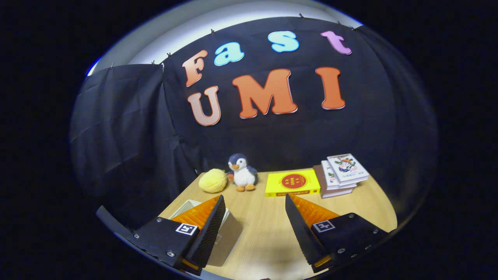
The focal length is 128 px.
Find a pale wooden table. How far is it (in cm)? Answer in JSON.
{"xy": [265, 233], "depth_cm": 35.6}
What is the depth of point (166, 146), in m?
0.96
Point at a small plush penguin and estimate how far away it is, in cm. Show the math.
Location: (242, 172)
Opposite edges: (232, 175), (254, 168)
Size in pixels = sqrt((254 - 232)^2 + (175 - 168)^2) = 23 px
Actual size: about 12.4 cm
Depth = focal length * actual size / size in pixels = 128 * 12.4 / 23 = 69.0 cm
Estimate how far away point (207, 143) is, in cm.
100.4
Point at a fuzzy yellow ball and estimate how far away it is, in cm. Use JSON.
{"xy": [212, 181], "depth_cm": 64.1}
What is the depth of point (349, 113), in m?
0.58
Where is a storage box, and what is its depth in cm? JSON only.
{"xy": [227, 237], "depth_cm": 28.1}
